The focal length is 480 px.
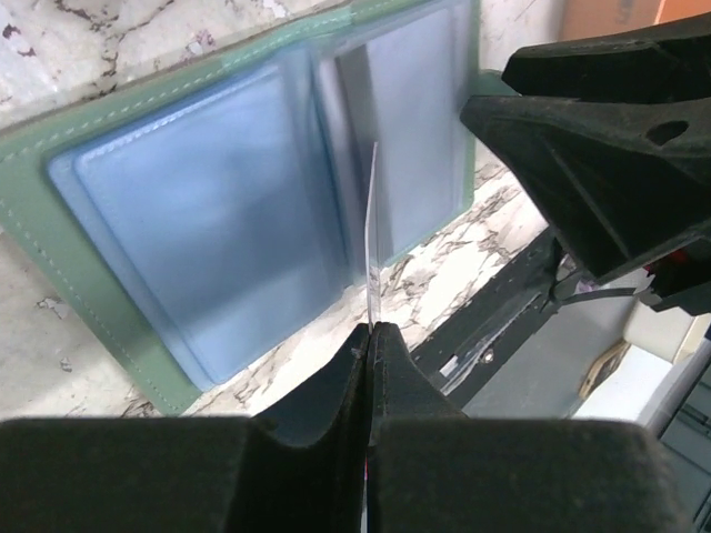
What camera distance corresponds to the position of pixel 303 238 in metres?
0.166

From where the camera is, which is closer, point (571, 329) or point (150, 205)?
point (150, 205)

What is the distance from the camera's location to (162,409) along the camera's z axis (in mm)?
166

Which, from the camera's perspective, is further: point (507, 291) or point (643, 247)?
point (507, 291)

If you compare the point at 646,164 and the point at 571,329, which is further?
the point at 571,329

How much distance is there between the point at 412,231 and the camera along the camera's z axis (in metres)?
0.200

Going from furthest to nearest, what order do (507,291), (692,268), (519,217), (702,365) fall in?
(702,365) > (507,291) > (519,217) > (692,268)

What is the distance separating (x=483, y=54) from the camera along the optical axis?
193 millimetres

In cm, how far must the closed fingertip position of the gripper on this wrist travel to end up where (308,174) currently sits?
5.3

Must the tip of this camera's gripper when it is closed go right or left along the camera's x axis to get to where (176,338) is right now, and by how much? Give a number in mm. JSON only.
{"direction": "left", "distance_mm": 60}

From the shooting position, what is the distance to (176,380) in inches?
6.45

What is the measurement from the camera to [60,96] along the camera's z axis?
108mm

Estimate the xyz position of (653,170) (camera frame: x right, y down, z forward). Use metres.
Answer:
(0.083, -0.027, 0.128)

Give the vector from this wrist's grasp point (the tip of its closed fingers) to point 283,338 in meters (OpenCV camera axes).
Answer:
(-0.032, 0.006, 0.033)

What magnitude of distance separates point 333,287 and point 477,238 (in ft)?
0.360

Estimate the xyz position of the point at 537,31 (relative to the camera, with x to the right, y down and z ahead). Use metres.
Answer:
(0.082, -0.106, 0.210)

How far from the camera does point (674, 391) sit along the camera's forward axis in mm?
2230

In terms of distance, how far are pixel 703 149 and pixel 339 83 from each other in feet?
0.317

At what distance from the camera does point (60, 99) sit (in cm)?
10.9

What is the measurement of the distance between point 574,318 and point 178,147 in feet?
1.528

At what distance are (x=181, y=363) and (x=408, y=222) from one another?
9.8 cm

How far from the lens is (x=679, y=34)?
0.135 m

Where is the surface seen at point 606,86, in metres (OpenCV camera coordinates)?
(0.087, -0.063, 0.160)

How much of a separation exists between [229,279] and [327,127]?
0.183ft

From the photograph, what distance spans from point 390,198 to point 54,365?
117mm

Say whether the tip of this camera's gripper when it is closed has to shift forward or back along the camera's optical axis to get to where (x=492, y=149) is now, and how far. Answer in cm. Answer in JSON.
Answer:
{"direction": "forward", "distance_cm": 2.6}

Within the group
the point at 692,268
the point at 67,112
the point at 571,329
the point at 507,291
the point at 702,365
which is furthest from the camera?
the point at 702,365
